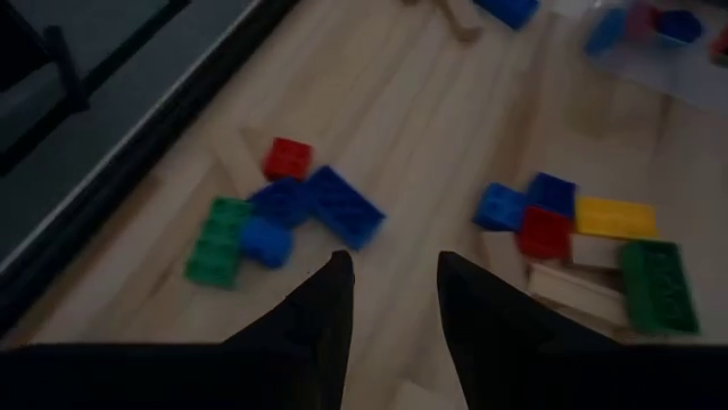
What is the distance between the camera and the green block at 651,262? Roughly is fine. It's about 10 inches away.
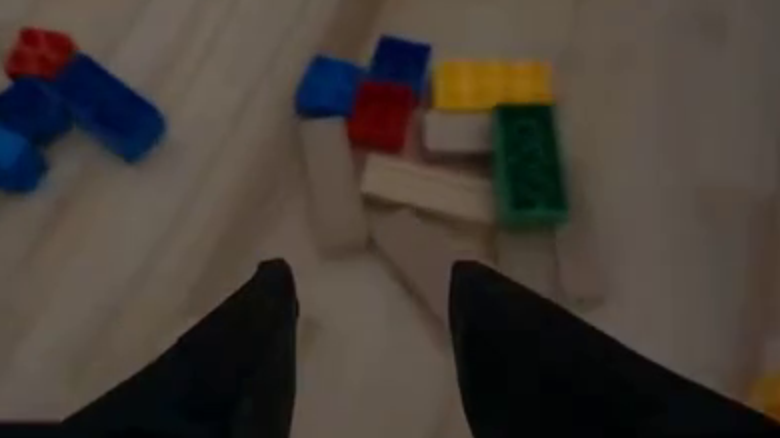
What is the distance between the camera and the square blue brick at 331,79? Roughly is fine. It's about 15 inches away.
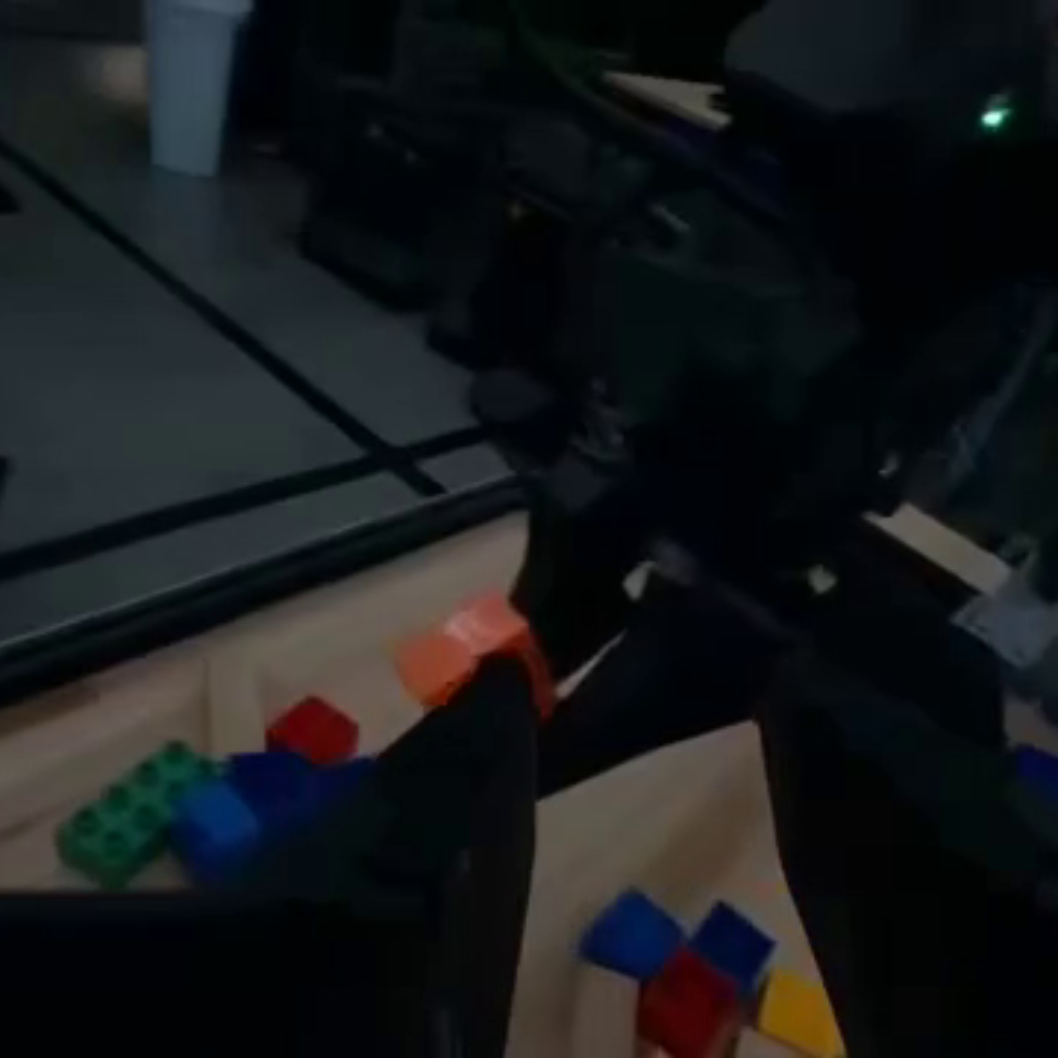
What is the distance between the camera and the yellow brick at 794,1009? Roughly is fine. It's about 16 inches away.
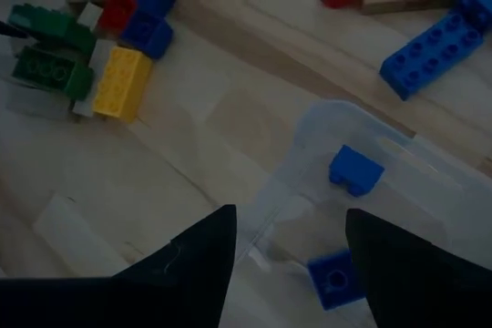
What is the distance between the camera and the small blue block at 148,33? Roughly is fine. It's about 10 inches away.
